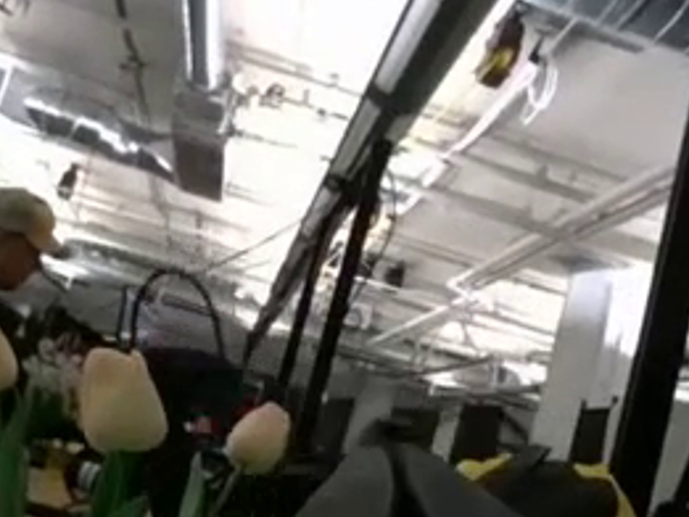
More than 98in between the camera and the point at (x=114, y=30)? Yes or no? Yes
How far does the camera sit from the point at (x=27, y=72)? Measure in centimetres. 535.9
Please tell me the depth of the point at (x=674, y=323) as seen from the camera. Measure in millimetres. 818
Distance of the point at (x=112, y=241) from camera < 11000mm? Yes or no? Yes
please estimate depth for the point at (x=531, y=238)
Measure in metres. 5.557
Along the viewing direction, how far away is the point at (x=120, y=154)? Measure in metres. 5.645
